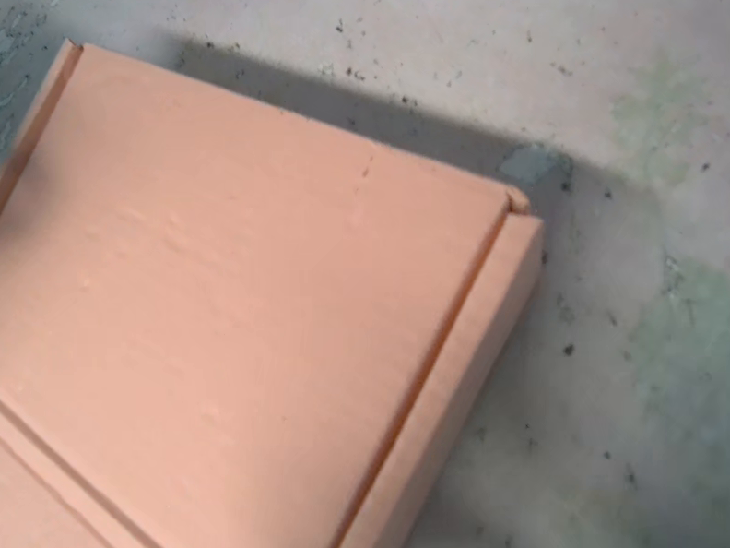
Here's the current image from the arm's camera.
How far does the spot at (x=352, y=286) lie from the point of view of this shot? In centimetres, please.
Around 13.8 centimeters
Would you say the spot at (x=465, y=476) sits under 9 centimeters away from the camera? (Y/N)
N
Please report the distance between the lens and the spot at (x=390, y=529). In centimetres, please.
Around 12.9 centimeters
